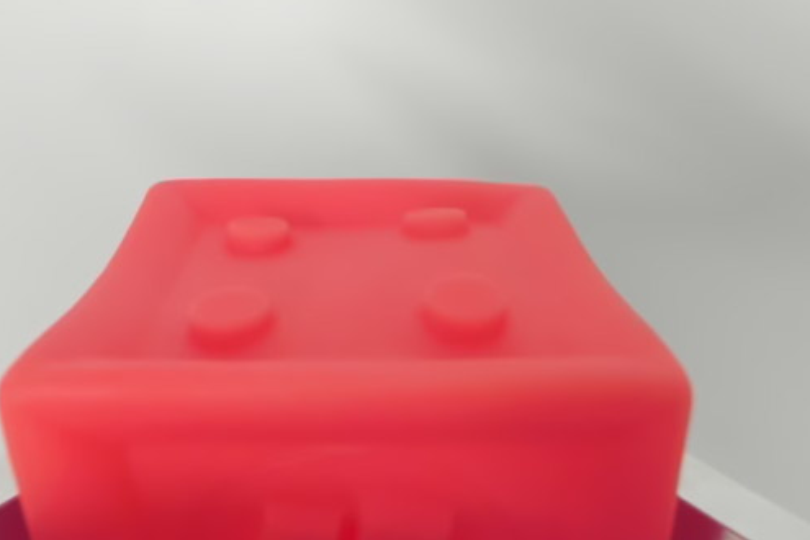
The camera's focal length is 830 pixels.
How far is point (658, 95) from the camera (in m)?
0.242
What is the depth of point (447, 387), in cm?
6.6
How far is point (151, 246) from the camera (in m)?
0.089
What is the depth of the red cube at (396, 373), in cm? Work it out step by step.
Real size ≈ 5.5 cm
Opposite edges: (9, 373), (683, 373)
Size in the image = 683 - 9 = 674 px
Distance from the camera = focal length * real size / size in the image = 830 * 5.5 / 674 = 6.8 cm
